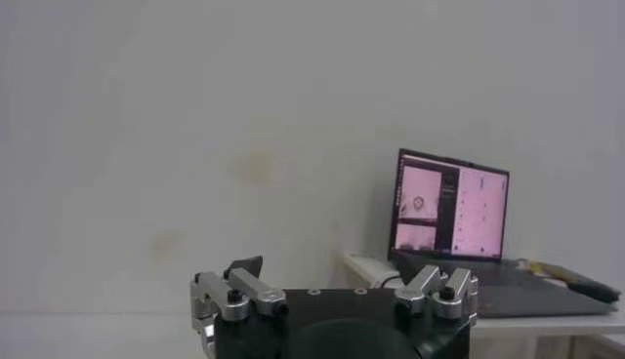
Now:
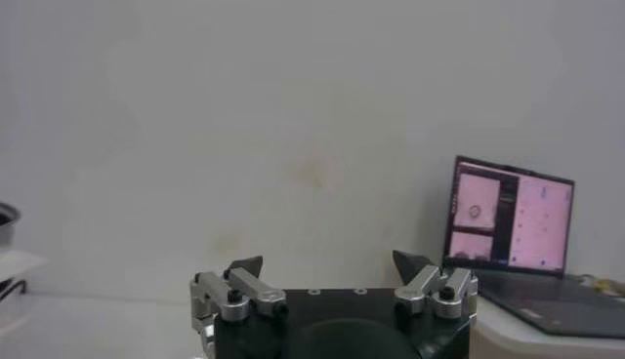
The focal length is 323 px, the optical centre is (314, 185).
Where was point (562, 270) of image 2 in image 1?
[499, 256]
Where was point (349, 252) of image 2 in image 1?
[296, 249]
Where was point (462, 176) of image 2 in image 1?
[405, 168]
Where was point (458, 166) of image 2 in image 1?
[401, 159]
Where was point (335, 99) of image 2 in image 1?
[278, 93]
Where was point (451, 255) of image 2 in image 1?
[397, 246]
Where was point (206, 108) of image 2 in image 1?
[137, 101]
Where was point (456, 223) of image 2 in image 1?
[401, 215]
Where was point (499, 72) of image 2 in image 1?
[439, 67]
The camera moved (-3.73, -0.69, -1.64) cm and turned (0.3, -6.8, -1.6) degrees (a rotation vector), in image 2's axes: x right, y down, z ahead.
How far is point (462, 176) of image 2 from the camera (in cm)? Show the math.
Same point in image 1: (405, 168)
Lens distortion: small
With the camera's turn undone = (405, 168) rotated by (-0.3, 6.8, 1.6) degrees = (448, 172)
Disparity in x = 448 − 462 = -14 px
Pixels from centre = 448 − 314 = 134 px
Depth = (focal length × move right − pixels from centre × move ahead) / disparity = (323 × (-3.73) − 134 × (-1.64)) / (-14) = (-1204.79 − (-219.76)) / (-14) = -985.03 / (-14) = 70.4 cm
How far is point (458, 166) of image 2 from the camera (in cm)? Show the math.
Same point in image 1: (401, 159)
Lens distortion: small
With the camera's turn undone = (401, 159) rotated by (-0.3, 6.8, 1.6) degrees = (444, 163)
Disparity in x = 444 − 458 = -14 px
Pixels from centre = 444 − 314 = 130 px
Depth = (focal length × move right − pixels from centre × move ahead) / disparity = (323 × (-3.73) − 130 × (-1.64)) / (-14) = (-1204.79 − (-213.2)) / (-14) = -991.59 / (-14) = 70.8 cm
